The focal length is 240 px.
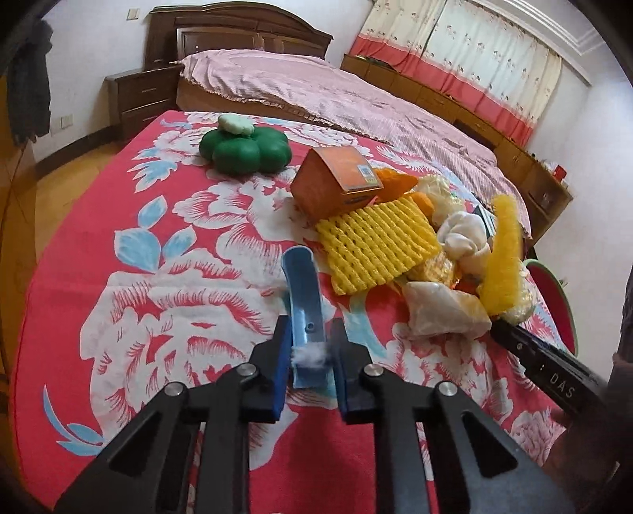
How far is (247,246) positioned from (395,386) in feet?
0.414

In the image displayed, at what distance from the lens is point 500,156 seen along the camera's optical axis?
6.516 feet

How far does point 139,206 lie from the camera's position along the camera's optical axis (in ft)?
0.505

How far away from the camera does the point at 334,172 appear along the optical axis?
0.493ft

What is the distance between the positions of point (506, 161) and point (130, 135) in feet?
11.245

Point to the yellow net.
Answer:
(376, 245)

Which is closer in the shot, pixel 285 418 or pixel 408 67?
pixel 285 418

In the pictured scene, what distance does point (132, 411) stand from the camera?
0.074 metres

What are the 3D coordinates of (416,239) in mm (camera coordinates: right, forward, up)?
(71, 157, 15)

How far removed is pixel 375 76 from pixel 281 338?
134.65 inches

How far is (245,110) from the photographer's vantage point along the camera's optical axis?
0.880 meters

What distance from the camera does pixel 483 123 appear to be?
77.73 inches

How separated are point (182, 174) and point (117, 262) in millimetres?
108

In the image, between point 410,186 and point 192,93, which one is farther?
point 192,93

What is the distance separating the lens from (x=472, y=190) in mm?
629

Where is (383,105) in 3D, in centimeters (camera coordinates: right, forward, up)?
(41.0, 116.6, 91.1)

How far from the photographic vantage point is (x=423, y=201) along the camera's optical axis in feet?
0.588
